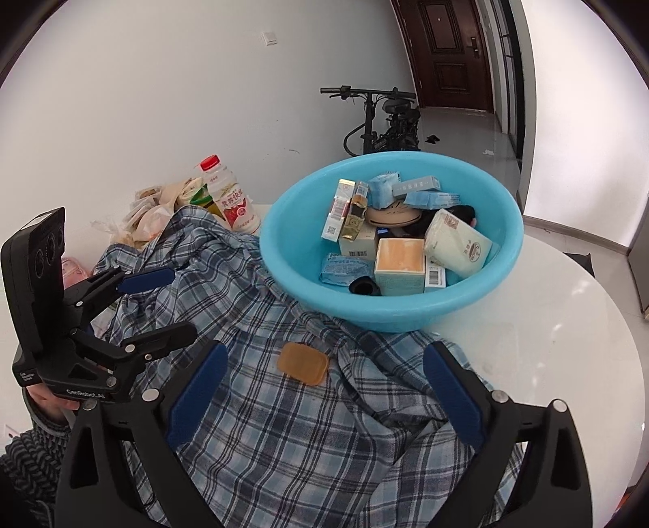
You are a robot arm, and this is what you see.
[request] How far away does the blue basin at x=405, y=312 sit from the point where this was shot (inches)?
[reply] 6.6 inches
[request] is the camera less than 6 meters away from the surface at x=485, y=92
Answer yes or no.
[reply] yes
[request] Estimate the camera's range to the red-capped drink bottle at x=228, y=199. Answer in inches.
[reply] 18.4 inches
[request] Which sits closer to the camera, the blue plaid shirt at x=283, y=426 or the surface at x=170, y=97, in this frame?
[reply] the blue plaid shirt at x=283, y=426
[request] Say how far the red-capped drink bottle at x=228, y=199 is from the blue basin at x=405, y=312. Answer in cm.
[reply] 42.8 centimeters
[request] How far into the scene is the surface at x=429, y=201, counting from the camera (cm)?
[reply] 27.9 centimeters
